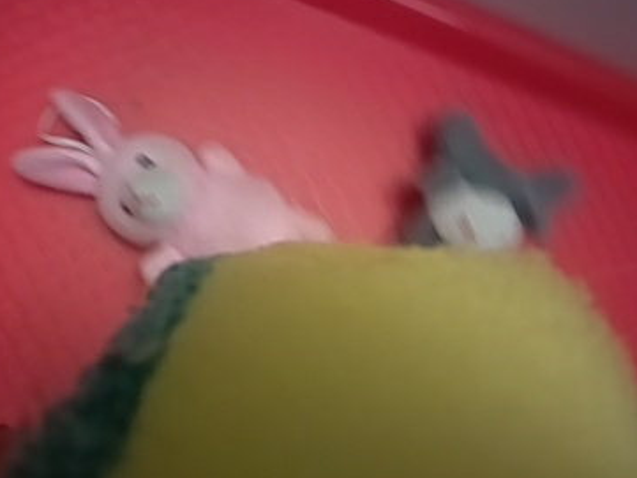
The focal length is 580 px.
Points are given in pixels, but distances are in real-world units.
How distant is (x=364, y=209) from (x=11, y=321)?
14.4cm

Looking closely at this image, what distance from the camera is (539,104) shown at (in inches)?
10.25

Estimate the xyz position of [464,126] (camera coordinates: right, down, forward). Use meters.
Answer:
(0.057, -0.044, 0.229)

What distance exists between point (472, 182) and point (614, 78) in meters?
0.10

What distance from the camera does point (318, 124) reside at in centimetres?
23.9

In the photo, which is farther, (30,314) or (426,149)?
(426,149)

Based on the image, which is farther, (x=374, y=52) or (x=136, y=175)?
(x=374, y=52)

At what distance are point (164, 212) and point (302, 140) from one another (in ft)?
0.23

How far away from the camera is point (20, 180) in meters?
0.21

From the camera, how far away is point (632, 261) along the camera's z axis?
10.51 inches

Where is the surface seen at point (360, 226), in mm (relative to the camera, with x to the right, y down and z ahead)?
(17, -5, 239)

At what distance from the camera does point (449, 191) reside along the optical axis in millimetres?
212

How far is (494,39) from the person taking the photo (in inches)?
9.60

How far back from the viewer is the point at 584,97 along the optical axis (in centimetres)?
25.8

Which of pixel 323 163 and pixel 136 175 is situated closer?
pixel 136 175

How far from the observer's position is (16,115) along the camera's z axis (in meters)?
0.21

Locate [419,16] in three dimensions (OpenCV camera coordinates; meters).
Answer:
(0.041, -0.091, 0.240)

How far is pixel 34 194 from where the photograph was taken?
0.21 m

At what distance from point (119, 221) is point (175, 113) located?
0.05 metres

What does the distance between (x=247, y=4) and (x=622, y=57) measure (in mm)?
162

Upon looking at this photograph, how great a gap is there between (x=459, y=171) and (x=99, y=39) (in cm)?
14.7
